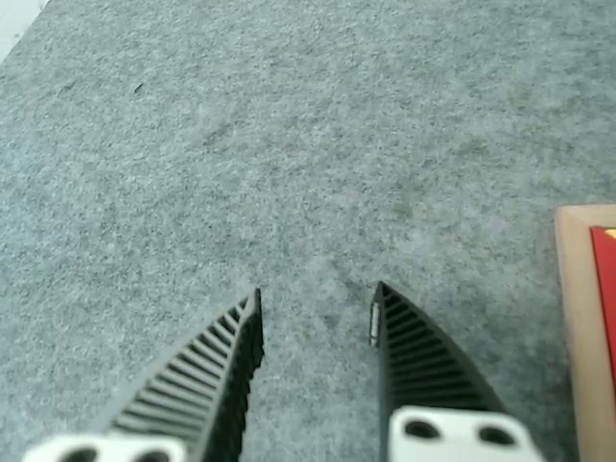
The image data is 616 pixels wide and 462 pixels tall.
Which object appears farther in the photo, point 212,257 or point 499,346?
point 212,257

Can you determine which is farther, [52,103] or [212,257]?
[52,103]

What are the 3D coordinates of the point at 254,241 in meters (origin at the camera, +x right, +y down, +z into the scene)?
(-0.026, 0.002, 0.201)

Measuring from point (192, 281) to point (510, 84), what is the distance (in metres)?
0.173

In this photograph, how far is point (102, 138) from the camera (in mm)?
267

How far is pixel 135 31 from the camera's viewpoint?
1.031 ft

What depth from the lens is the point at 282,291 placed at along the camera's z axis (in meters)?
0.186

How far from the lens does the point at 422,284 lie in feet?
0.551

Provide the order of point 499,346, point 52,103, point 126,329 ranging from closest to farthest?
point 499,346 → point 126,329 → point 52,103

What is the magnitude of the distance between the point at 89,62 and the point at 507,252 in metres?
0.305

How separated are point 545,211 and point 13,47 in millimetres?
416

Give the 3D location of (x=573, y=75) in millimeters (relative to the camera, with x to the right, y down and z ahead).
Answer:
(117, -72, 193)

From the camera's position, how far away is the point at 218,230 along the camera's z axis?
210mm

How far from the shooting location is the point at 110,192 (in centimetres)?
24.3

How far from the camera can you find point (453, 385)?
8.0cm

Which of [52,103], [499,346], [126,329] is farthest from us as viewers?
[52,103]

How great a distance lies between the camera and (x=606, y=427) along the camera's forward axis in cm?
12.2

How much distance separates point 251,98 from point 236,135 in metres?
0.026

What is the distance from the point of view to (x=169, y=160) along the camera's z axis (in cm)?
24.2

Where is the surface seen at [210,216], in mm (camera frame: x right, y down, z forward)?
(-50, -10, 215)

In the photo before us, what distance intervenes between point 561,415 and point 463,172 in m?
0.099

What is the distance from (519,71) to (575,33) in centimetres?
3.3
